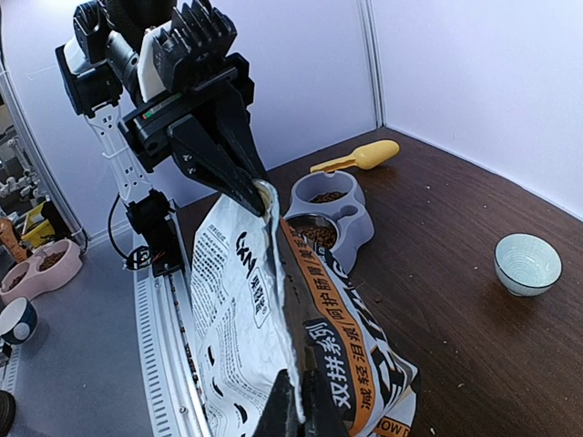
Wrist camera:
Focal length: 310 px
Prompt: Along the viewing direction, how far away is the spot at pixel column 517, row 24?
1: 43.7 centimeters 2: 73.8 centimeters
Response: 1: 43.7 centimeters

Prompt: Can you tell how far the spot at pixel column 245, row 264 is from the camera?
1: 44.6 centimeters 2: 20.5 centimeters
Response: 2: 20.5 centimeters

Prompt: Depth check: is the spot at pixel column 338, row 106 in front of the spot at pixel column 473, row 58 from the camera's point of view?
1: Yes 2: No
Response: 2: No

Prompt: What's the distance to the spot at pixel column 428, row 25 from the camera position?
1: 132.5 centimeters 2: 269.9 centimeters 3: 31.9 centimeters 4: 65.0 centimeters
Response: 4: 65.0 centimeters

Prompt: camera to the spot at pixel column 81, row 236 longer than camera to the spot at pixel column 79, row 79?
1: Yes 2: No
Response: 1: Yes

